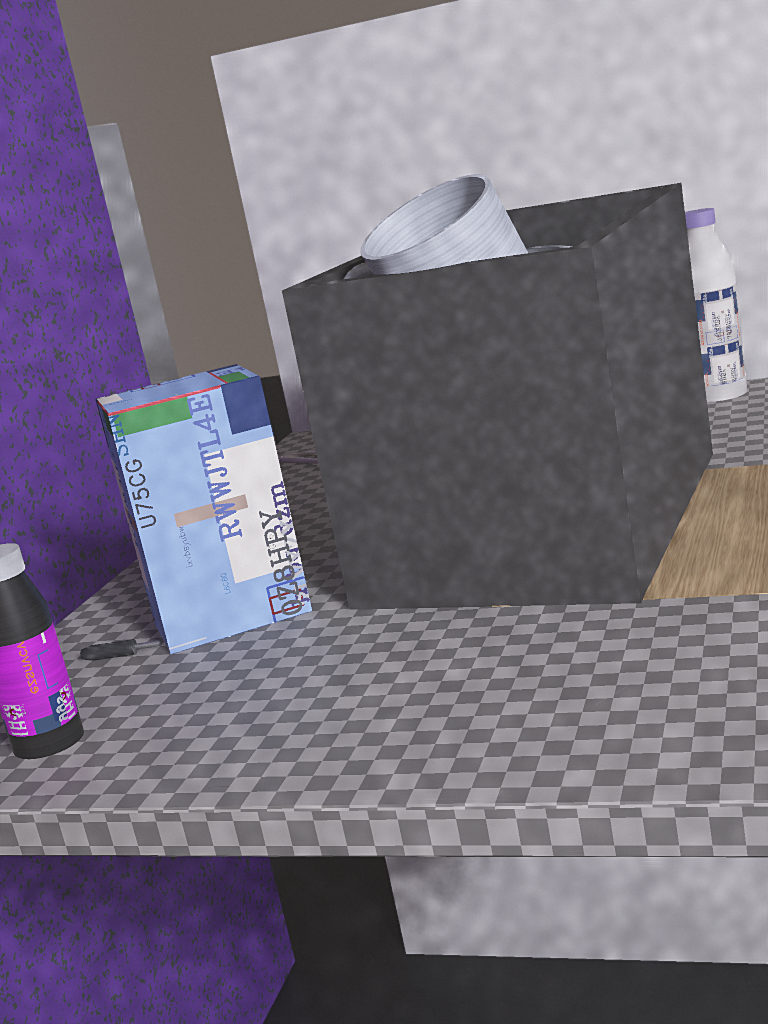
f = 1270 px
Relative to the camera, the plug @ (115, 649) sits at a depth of 85.5 centimeters.
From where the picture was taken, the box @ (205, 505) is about 83.1 centimeters away.
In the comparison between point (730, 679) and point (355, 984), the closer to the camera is point (730, 679).
